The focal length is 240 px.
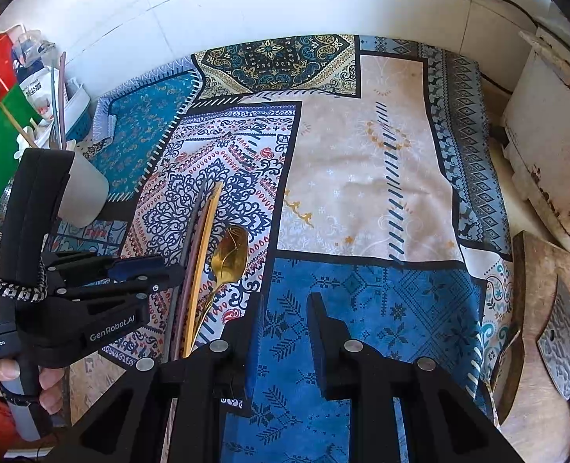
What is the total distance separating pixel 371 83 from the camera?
0.269 metres

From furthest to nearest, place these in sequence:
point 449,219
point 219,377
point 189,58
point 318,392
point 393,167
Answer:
point 189,58
point 393,167
point 449,219
point 318,392
point 219,377

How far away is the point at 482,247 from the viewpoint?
0.166 metres

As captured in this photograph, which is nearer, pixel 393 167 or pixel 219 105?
pixel 393 167

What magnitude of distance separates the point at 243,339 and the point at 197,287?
0.401ft

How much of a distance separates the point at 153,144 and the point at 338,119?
0.809ft

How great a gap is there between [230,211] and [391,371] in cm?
18.7

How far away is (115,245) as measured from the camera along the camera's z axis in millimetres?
227

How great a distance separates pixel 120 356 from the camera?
0.173 metres

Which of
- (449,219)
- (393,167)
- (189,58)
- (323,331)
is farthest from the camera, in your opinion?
(189,58)

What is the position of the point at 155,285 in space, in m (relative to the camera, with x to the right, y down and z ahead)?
(-0.094, 0.038, 0.155)

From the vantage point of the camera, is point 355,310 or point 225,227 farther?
point 225,227

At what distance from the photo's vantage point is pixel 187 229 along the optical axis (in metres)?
0.220

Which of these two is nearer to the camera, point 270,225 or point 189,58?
point 270,225

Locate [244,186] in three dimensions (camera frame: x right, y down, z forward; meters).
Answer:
(-0.039, -0.044, 0.226)

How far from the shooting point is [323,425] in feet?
0.443

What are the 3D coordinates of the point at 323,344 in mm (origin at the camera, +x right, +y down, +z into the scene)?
(14, 41, 80)

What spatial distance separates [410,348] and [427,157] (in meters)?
0.191

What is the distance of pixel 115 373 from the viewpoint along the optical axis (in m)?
0.166

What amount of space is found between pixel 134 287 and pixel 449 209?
261mm

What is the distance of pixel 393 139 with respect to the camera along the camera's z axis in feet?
0.752

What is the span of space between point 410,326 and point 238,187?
196mm

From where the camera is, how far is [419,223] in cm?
18.7
